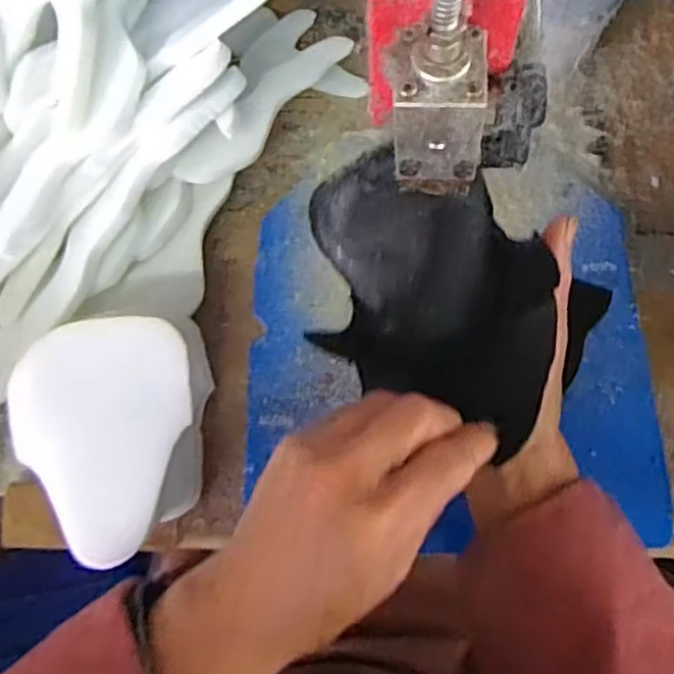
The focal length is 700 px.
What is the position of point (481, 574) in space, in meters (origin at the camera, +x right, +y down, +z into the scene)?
(0.074, 0.118, 0.375)

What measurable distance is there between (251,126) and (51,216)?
6.29 inches

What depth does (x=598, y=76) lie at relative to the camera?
58.0 cm

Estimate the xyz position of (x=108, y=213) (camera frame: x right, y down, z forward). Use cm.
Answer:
(-16.7, -9.2, 51.3)

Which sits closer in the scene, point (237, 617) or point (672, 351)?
point (237, 617)

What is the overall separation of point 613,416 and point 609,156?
0.715 ft

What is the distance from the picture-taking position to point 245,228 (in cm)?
58.1

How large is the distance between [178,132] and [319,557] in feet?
1.051

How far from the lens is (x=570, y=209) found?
549 millimetres

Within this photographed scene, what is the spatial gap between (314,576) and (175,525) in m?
0.256

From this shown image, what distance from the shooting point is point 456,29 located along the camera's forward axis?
222 millimetres

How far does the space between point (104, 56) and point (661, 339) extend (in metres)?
0.457

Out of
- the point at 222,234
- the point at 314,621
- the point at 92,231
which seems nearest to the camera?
the point at 314,621

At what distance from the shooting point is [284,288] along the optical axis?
1.830 ft

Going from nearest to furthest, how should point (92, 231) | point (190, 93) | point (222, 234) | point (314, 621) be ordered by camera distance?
point (314, 621) → point (190, 93) → point (92, 231) → point (222, 234)

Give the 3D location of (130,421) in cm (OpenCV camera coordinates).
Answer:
(-12.6, 4.9, 44.8)

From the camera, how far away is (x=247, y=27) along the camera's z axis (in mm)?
594

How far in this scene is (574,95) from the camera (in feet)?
1.890

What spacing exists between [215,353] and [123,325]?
117 millimetres

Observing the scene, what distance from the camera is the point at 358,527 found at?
0.297 m

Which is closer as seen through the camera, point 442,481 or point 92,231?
point 442,481

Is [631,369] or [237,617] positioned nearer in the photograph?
[237,617]

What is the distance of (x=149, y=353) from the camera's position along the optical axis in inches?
17.74
